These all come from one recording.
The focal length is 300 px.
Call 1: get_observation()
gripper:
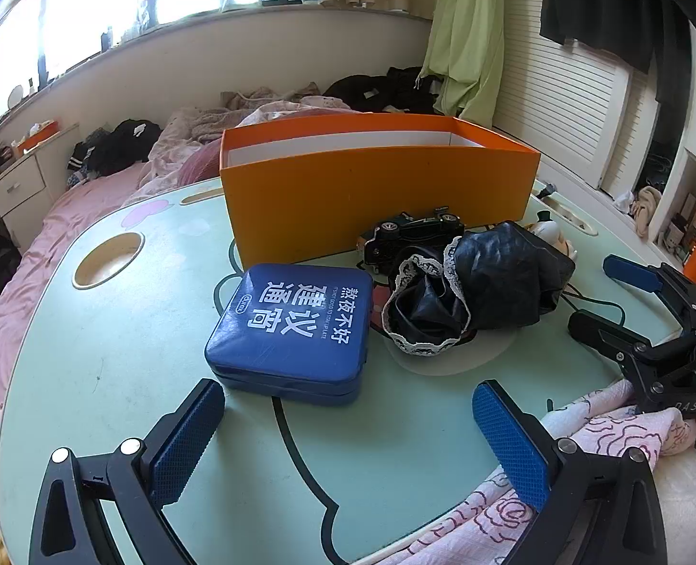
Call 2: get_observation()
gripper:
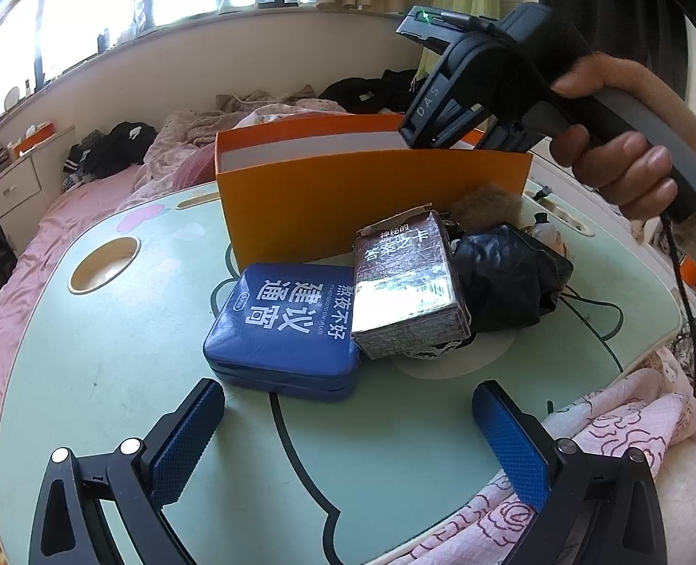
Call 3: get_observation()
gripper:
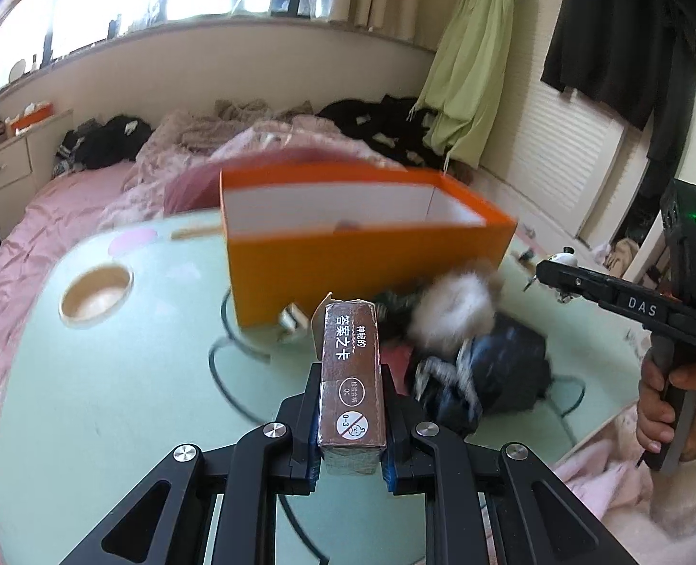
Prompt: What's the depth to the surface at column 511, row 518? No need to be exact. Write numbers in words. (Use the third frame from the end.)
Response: Six centimetres.

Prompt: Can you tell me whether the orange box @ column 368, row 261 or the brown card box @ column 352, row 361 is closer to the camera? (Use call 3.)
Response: The brown card box.

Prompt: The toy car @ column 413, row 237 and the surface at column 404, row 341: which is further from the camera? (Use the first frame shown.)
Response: The toy car @ column 413, row 237.

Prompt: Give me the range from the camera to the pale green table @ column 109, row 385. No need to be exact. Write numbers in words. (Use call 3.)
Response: Thirteen centimetres.

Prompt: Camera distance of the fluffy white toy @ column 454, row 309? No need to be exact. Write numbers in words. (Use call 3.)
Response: Seventeen centimetres.

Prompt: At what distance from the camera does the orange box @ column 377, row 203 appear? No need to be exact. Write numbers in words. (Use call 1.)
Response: Eighteen centimetres.

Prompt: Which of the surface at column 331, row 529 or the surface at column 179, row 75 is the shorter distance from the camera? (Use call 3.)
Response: The surface at column 331, row 529.

